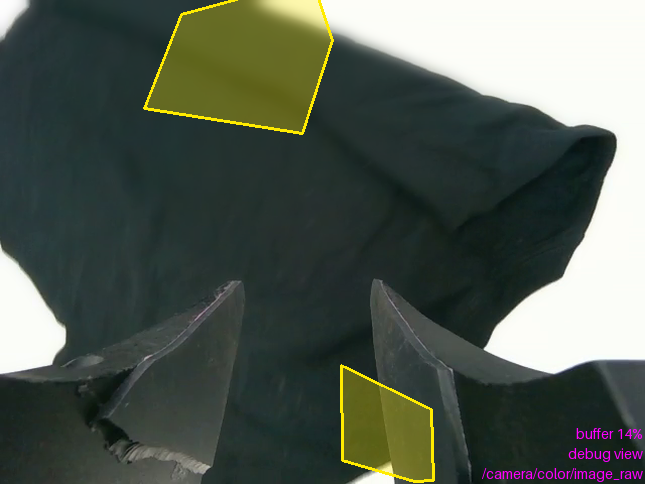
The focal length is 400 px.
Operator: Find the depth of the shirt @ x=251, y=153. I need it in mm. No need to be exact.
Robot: The camera is 363 millimeters from the shirt @ x=251, y=153.
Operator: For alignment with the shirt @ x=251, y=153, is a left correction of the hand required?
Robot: yes
